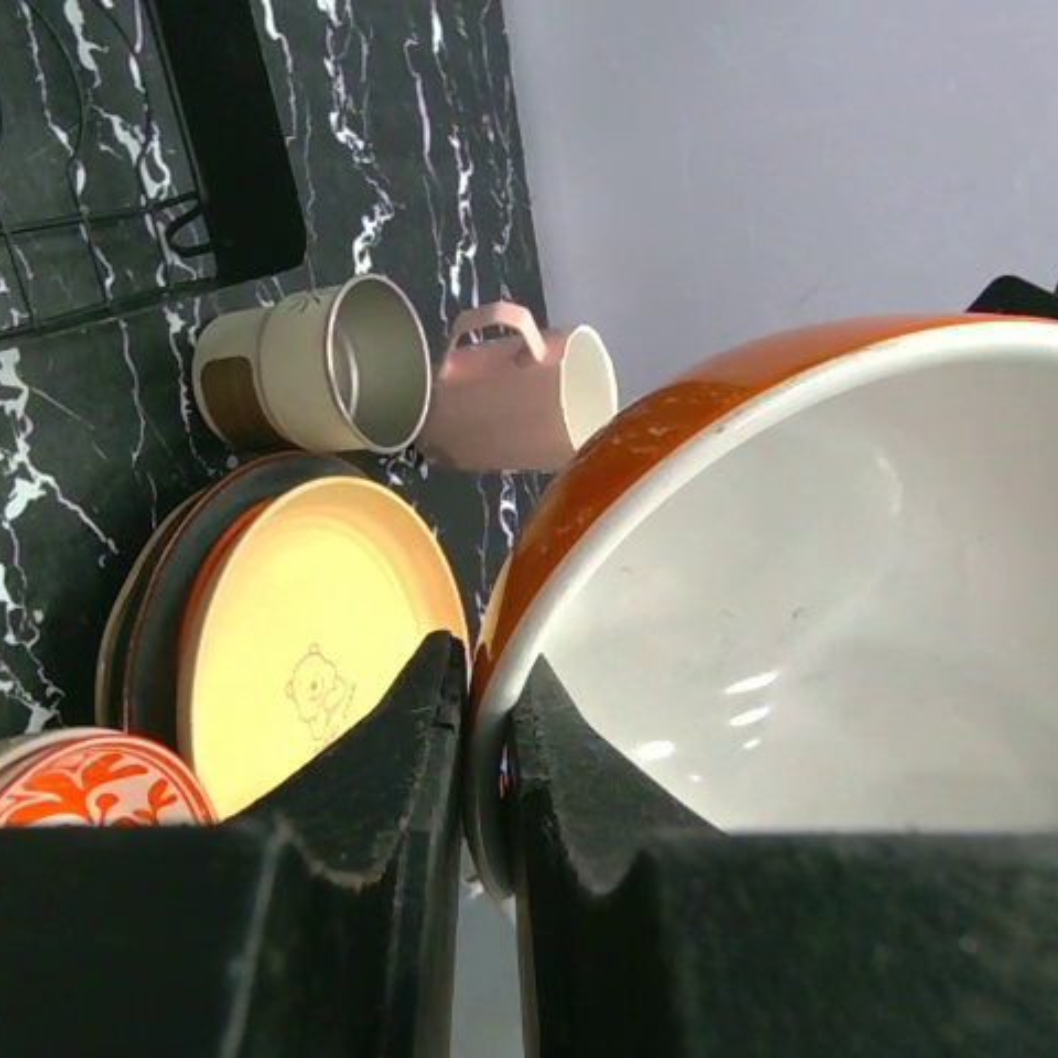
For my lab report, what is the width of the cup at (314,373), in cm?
6.7
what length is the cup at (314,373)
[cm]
10.6
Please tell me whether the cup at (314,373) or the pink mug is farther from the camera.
pink mug
